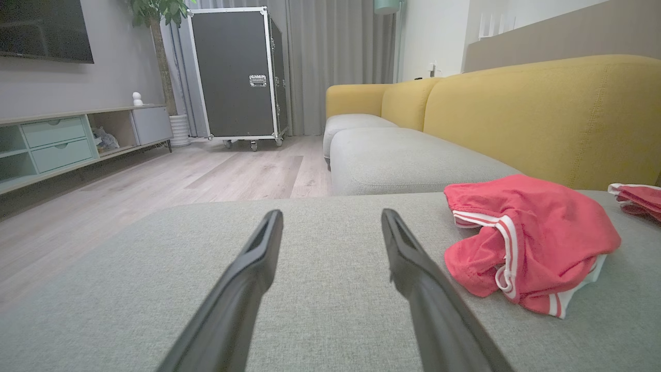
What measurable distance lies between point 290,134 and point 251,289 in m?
3.778

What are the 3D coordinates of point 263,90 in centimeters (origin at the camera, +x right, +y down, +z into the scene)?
(-65.8, -104.2, 244.5)

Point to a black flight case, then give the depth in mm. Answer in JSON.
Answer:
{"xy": [237, 73], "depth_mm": 2381}

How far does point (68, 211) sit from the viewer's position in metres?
1.324

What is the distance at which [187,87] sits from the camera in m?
3.315

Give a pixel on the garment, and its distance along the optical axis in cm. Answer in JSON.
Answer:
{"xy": [526, 237], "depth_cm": 23.5}

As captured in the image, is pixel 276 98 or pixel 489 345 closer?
pixel 489 345

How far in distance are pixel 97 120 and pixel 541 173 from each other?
10.000 feet

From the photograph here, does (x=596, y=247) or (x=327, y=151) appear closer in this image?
(x=596, y=247)

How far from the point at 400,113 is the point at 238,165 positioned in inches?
56.21

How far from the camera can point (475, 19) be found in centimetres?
160.8

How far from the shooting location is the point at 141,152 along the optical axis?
2.699 metres

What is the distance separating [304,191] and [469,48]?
4.789ft

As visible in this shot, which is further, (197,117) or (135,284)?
(197,117)

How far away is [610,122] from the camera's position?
0.590 meters

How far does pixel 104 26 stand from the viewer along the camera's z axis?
2.156 m

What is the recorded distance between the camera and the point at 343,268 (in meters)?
0.278

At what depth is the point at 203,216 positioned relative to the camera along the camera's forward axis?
429 millimetres

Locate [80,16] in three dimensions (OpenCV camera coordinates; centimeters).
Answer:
(-196.9, -142.3, 183.4)
